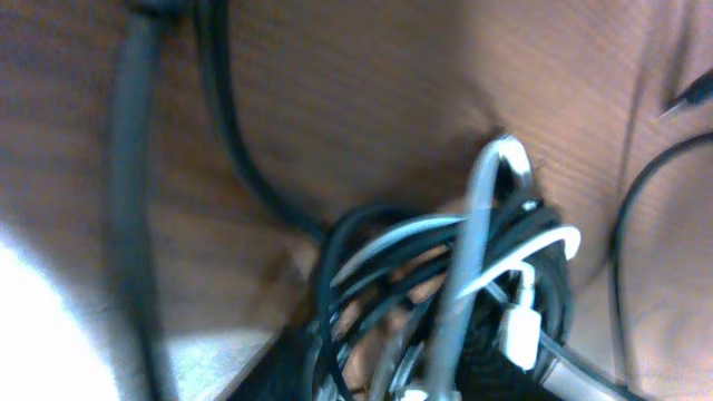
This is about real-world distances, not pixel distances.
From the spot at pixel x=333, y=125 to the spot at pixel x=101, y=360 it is 8.2 cm.
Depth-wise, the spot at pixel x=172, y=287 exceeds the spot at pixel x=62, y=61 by 2.5 cm.
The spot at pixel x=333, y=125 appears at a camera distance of 9.4 cm.
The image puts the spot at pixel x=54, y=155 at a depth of 6.9 cm.
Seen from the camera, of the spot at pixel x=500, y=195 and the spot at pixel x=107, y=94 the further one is the spot at pixel x=500, y=195.
